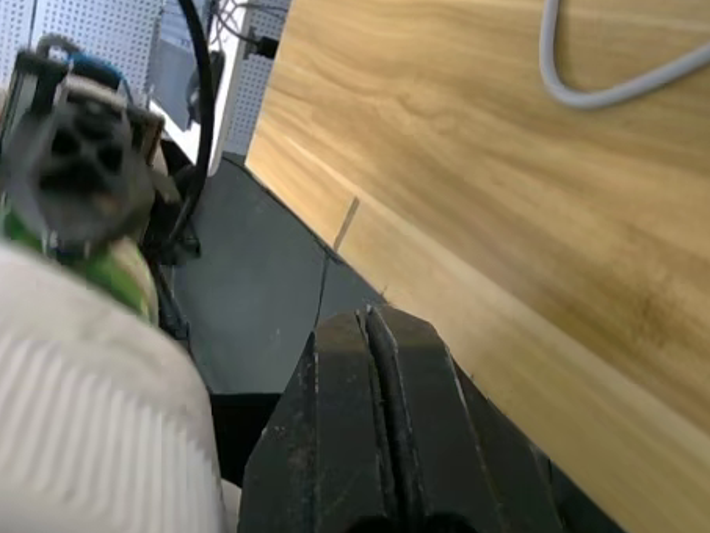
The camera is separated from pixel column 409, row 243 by 41.3 cm.
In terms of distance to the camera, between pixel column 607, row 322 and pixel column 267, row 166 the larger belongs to pixel column 267, row 166.
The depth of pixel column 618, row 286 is 28.1 cm.
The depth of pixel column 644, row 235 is 27.4 cm.
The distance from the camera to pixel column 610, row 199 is 28.9 cm.
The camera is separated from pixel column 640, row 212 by 27.7 cm.
